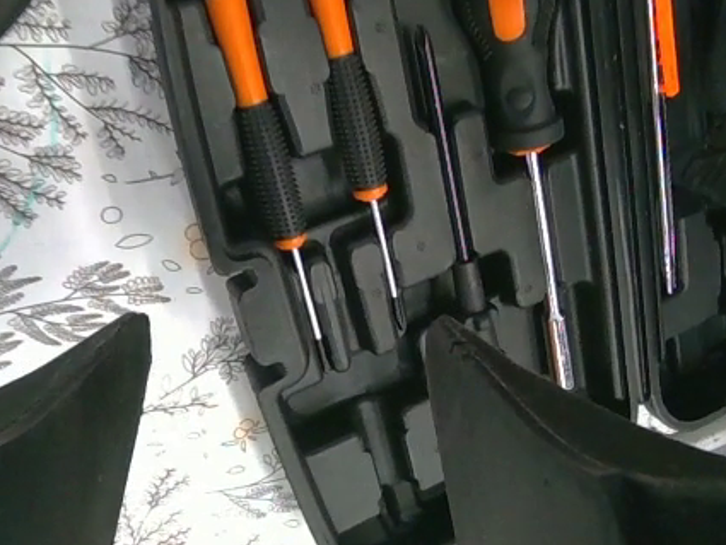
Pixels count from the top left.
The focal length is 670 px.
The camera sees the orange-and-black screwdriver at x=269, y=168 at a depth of 8 inches.
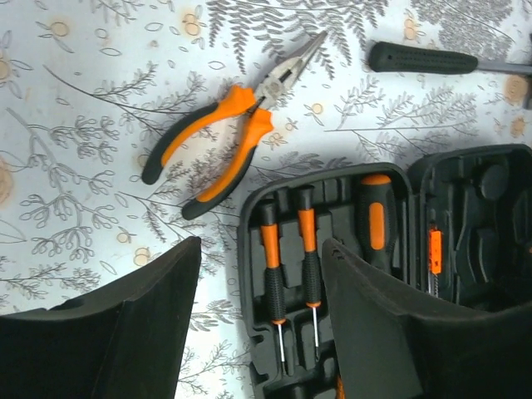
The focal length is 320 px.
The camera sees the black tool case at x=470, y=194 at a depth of 12 inches.
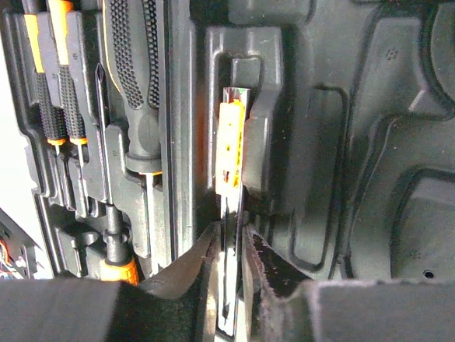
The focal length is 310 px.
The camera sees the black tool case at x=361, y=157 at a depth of 4 inches.
